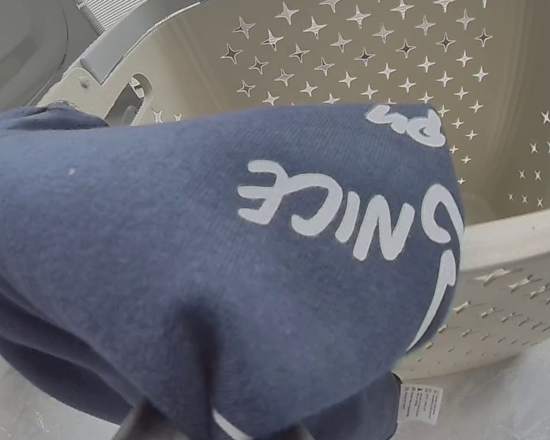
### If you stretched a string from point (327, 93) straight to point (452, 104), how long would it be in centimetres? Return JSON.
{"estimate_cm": 13.6}

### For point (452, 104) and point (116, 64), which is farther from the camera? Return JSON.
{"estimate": "point (452, 104)"}

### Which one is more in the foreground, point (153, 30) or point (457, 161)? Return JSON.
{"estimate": "point (153, 30)"}

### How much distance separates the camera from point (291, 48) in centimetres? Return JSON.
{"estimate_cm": 24.9}

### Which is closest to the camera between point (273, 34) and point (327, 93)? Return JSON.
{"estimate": "point (273, 34)"}

